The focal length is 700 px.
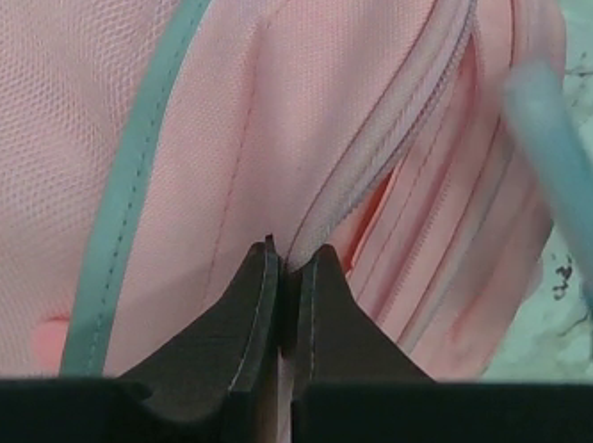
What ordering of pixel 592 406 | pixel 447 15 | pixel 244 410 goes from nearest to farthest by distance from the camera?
pixel 592 406
pixel 244 410
pixel 447 15

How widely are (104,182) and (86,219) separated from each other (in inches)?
0.42

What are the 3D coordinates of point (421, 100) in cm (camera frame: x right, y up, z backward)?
(2.5, 2.4, -13.6)

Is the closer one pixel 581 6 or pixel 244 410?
pixel 244 410

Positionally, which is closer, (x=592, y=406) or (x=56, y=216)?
(x=592, y=406)

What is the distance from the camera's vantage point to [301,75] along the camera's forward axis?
0.146 m

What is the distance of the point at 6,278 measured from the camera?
177 millimetres

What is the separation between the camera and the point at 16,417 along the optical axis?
3.3cm

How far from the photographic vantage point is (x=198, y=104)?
15.7cm

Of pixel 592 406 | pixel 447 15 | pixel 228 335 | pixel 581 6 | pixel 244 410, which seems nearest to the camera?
pixel 592 406

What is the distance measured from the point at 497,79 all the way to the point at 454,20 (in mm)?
47

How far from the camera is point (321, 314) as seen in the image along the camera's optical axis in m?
0.103

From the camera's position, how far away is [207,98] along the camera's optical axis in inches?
6.18

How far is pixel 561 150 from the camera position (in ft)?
0.590

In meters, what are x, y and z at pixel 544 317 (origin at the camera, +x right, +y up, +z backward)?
(0.137, -0.053, -0.384)

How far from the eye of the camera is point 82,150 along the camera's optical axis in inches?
6.71

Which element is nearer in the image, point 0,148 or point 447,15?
point 447,15

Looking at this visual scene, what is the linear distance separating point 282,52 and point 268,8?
0.034 ft

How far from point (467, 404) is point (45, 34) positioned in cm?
16.1

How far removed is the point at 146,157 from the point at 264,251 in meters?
0.041

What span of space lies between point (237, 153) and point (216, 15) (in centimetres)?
3.1

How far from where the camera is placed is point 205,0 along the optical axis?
0.154 m

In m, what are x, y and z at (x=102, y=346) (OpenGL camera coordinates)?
(-0.044, -0.028, -0.163)
